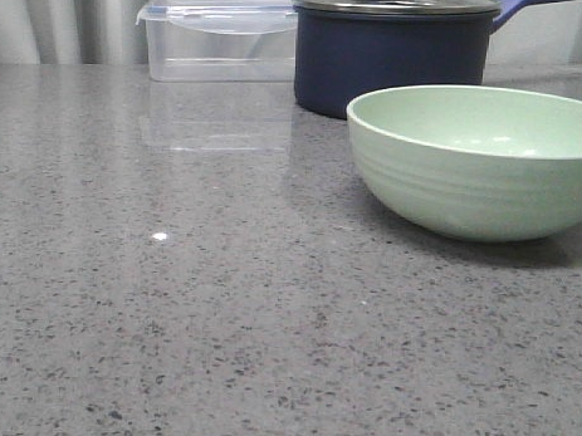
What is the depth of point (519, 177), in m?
0.25
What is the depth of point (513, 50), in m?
0.78
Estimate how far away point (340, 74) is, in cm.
49.7
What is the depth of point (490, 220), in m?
0.27
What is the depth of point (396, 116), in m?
0.37
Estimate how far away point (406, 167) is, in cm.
27.6
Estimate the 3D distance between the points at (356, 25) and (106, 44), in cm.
39.7
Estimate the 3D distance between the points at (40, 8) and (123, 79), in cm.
14.7
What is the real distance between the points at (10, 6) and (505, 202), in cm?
63.1
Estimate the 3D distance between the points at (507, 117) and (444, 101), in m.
0.04
